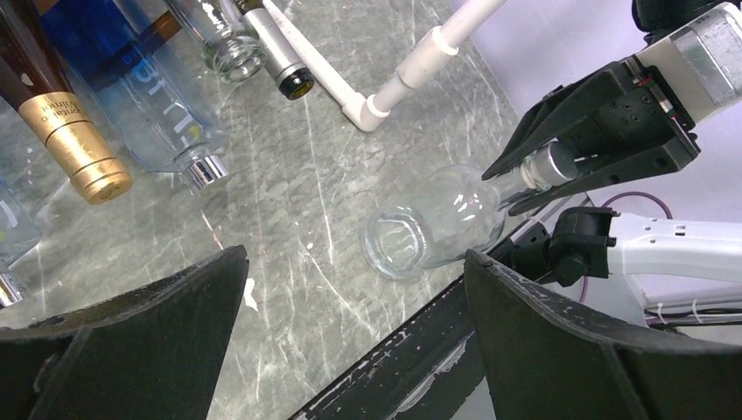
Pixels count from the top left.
Q1. The wine bottle at (37, 92): how far in front of the fingers, along the direction the hand points? Use a full sentence.
A1. In the gripper's forward direction, the gap from the tips to the wine bottle at (37, 92) measures 10.3 cm.

Q2. The blue bottle at (158, 111): how far in front of the fingers, along the direction the hand points? Use a full sentence.
A2. In the gripper's forward direction, the gap from the tips to the blue bottle at (158, 111) measures 16.8 cm.

Q3. The silver cap at (207, 171): how far in front of the fingers, along the direction the hand points? Use a full sentence.
A3. In the gripper's forward direction, the gap from the tips to the silver cap at (207, 171) measures 13.7 cm.

Q4. Left/right offset of the silver cap at (207, 171) with respect to the end effector? Use a full sentence.
A4. With respect to the gripper tips, the lateral displacement of the silver cap at (207, 171) is 12.7 cm to the left.

Q5. Sideways distance, fingertips to the blue bottle at (158, 111)? Use a full sentence.
A5. The off-center distance of the blue bottle at (158, 111) from the gripper centerline is 16.3 cm to the left.

Q6. In this wrist-cam shot, is the wine bottle at (37, 92) on the left or the right side of the fingers? Tell me briefly.
A6. The wine bottle at (37, 92) lies to the gripper's left.

